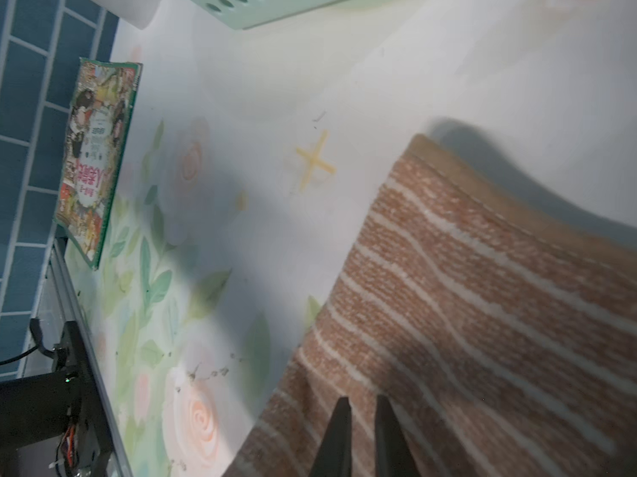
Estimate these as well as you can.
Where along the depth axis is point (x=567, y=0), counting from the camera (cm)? I'd say 8.4 centimeters.
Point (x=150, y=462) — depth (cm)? About 24.6 centimeters from the camera.
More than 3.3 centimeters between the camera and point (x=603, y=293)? yep
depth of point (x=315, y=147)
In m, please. About 0.154 meters.
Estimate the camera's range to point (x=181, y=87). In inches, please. Estimated at 10.8 inches.
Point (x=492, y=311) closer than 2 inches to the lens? nope
